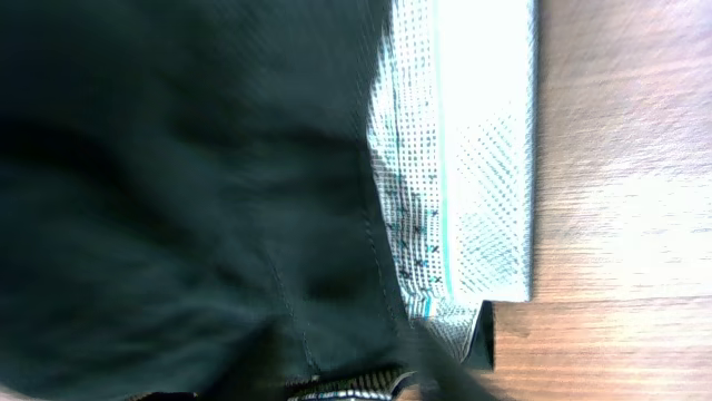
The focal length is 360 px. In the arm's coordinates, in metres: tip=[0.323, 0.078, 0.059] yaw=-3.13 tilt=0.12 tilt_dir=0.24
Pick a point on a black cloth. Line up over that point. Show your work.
Black cloth: at (179, 189)
Spot straight below the gripper: (369, 230)
Error right in the picture: about -0.078 m
Error up in the picture: about 0.011 m
Picture right, in the arm's axes = (cos(yaw), sin(yaw)) = (cos(-3.13), sin(-3.13)) = (-1.000, -0.012)
Picture up, in the arm's axes = (-sin(yaw), cos(yaw)) = (0.012, -1.000)
Move = error right * picture right + error up * picture up = -0.078 * (-1.000, -0.012) + 0.011 * (0.012, -1.000) = (0.078, -0.010) m
New position = tip + move = (0.323, 0.078) + (0.078, -0.010) = (0.401, 0.068) m
Length of the move = sqrt(0.078^2 + (-0.010)^2) = 0.079 m
Lined up before moving (within 0.02 m)? 0.079 >= 0.02, so no
